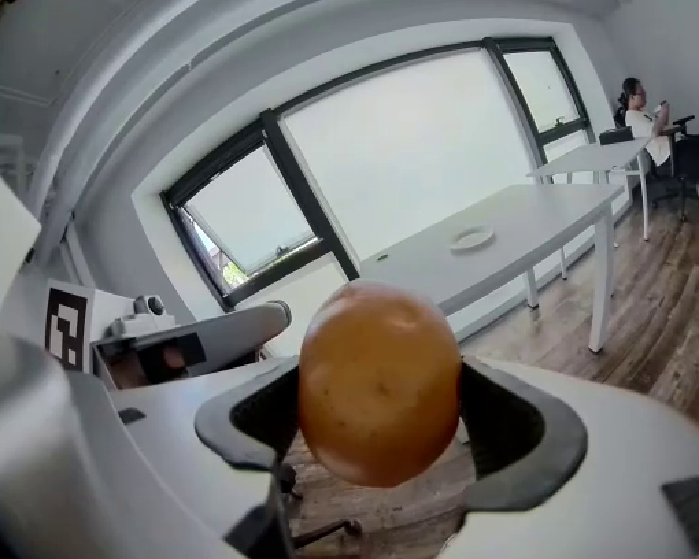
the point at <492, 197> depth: 0.795 m
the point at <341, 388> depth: 0.075 m
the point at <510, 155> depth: 1.036 m
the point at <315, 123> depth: 1.035 m
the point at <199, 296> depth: 1.213 m
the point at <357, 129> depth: 1.042 m
